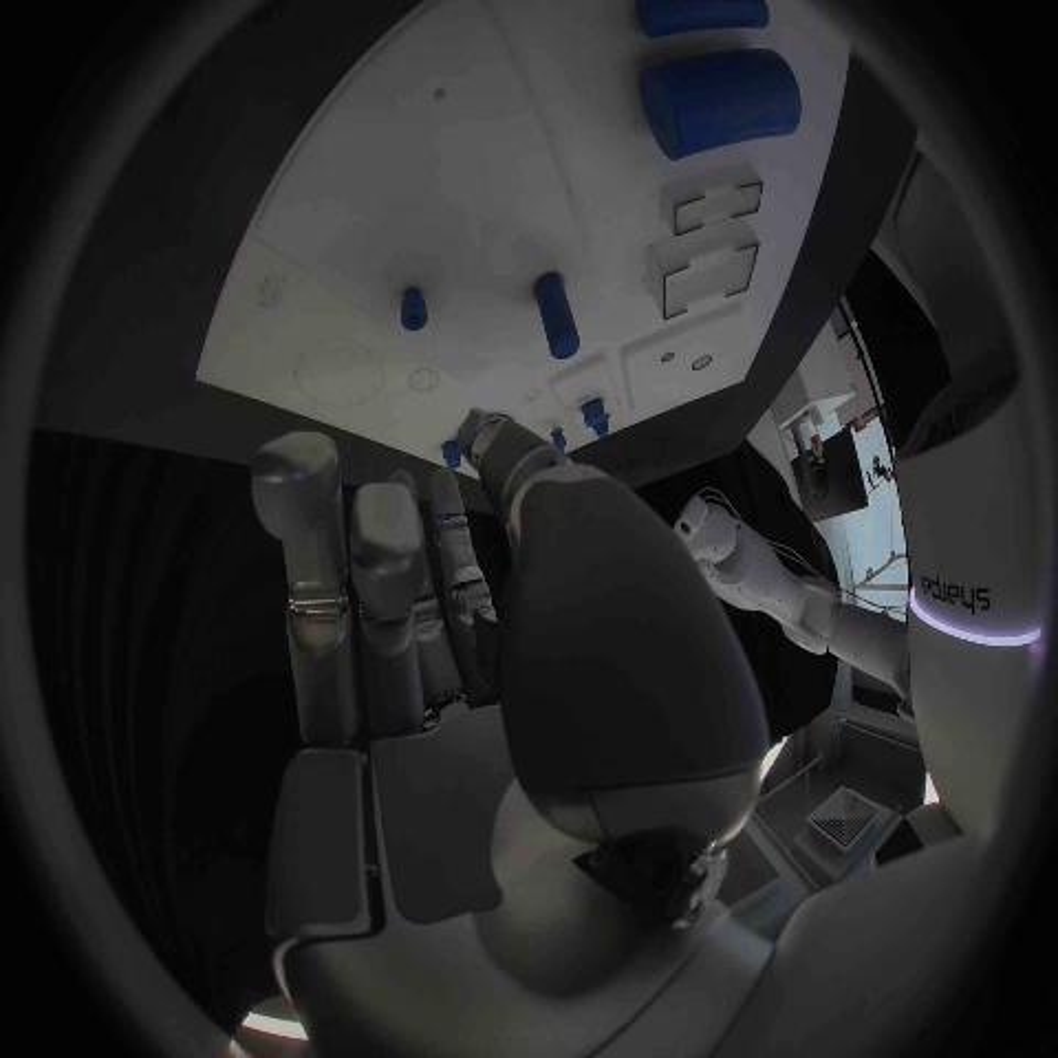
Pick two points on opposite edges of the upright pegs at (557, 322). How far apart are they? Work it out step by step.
True size ≈ 4.1 cm
Opposite edges: (544, 275), (568, 357)
Apparent size = √((568 − 544)² + (357 − 275)²) = 85 px
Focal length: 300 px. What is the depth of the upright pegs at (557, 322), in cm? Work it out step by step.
Distance = focal length × true size ÷ apparent size = 300 × 4.1 ÷ 85 = 14.5 cm
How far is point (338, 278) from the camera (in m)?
0.102
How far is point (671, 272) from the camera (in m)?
0.136
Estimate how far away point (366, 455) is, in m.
0.284
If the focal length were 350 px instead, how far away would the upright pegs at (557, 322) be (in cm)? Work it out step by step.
Distance = focal length × true size ÷ apparent size = 350 × 4.1 ÷ 85 = 16.9 cm
